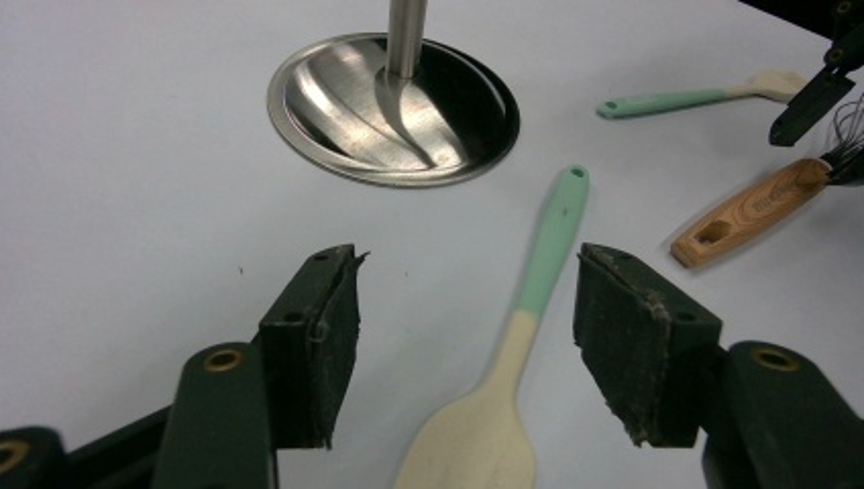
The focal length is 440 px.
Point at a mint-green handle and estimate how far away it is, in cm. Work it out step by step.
Pixel: (565, 202)
Edge pixels: (535, 234), (570, 245)
Size in pixels = sqrt((570 - 535)**2 + (245 - 234)**2) = 37 px
Actual size ~ 1.7 cm
Distance = focal length * actual size / size in pixels = 440 * 1.7 / 37 = 20.2 cm
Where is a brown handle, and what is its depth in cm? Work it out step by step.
Pixel: (767, 202)
Edge pixels: (739, 192), (761, 229)
Size in pixels = sqrt((761 - 739)**2 + (229 - 192)**2) = 43 px
Actual size ~ 2.2 cm
Distance = focal length * actual size / size in pixels = 440 * 2.2 / 43 = 22.5 cm
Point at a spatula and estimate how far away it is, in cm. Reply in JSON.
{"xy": [471, 453], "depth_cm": 14.4}
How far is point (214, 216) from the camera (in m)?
0.19
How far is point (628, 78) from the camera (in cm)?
32.3
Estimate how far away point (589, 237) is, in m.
0.22
